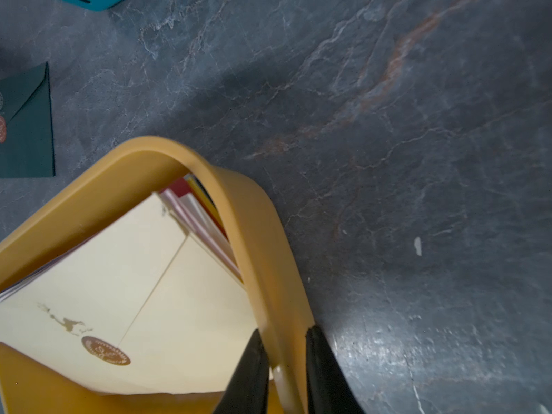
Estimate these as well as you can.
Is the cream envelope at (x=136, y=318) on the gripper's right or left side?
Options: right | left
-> left
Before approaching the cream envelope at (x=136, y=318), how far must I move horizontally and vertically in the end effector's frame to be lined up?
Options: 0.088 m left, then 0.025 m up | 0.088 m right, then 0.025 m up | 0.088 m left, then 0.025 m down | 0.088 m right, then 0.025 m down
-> 0.088 m left, then 0.025 m down
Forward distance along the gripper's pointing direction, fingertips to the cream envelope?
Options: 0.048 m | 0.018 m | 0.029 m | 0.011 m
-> 0.029 m
